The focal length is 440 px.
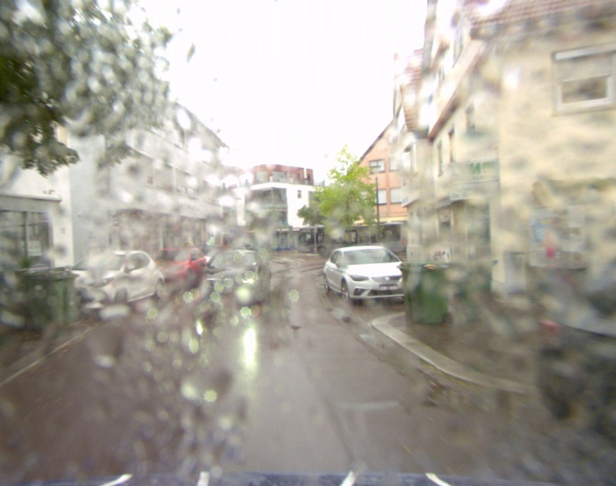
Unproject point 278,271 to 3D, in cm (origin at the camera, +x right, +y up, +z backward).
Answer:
(-194, -165, -2523)

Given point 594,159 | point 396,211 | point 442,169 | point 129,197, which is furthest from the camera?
point 396,211

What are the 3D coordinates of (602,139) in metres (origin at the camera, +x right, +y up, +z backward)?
(5.65, 2.07, -10.51)

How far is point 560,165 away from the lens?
10614 millimetres

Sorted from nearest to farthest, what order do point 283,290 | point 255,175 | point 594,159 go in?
point 594,159 → point 283,290 → point 255,175

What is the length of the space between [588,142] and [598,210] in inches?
73.8

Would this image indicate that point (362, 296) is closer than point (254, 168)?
Yes

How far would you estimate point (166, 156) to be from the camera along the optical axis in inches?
858

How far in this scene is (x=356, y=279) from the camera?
11.3 metres

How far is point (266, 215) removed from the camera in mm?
59086

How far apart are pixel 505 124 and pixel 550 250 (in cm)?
286

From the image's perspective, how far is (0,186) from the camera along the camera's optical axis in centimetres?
1104

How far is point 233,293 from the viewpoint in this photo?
11.6 metres

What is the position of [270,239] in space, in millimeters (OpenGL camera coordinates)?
(-6159, 591, -65640)

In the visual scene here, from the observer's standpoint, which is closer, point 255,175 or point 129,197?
point 129,197

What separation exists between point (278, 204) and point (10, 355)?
58102 mm

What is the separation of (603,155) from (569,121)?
92cm

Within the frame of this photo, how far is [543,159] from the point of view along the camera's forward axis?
1064 centimetres

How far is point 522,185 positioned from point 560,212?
113 centimetres

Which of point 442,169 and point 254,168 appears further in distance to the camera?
point 254,168

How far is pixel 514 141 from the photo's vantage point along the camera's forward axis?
10.7 meters

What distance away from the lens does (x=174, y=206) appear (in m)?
22.6

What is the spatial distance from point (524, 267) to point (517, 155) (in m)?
2.38
